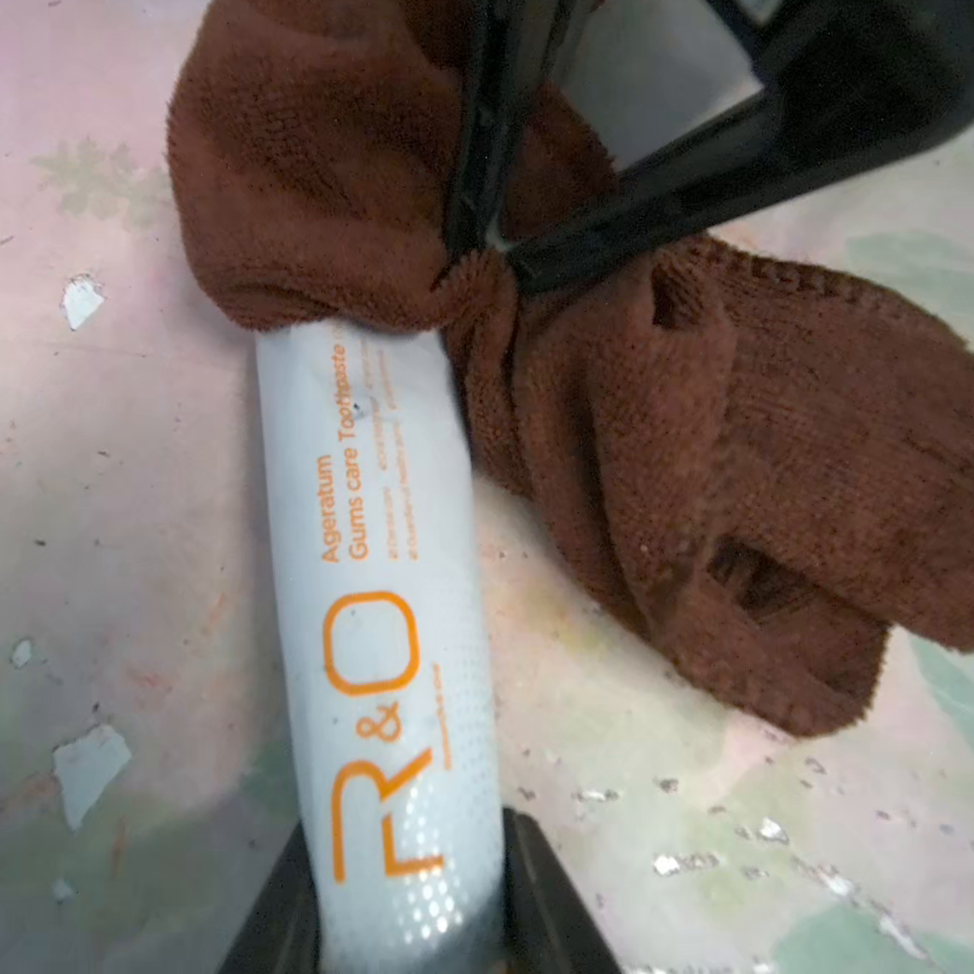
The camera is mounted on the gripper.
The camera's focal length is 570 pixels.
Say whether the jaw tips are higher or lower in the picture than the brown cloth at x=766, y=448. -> Lower
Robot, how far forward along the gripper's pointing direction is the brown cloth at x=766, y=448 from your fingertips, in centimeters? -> Approx. 2.8 cm
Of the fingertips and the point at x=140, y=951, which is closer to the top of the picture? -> The fingertips
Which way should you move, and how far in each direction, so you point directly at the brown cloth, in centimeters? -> Right: 5.9 cm / up: 4.9 cm
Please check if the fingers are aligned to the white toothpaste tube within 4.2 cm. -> Yes
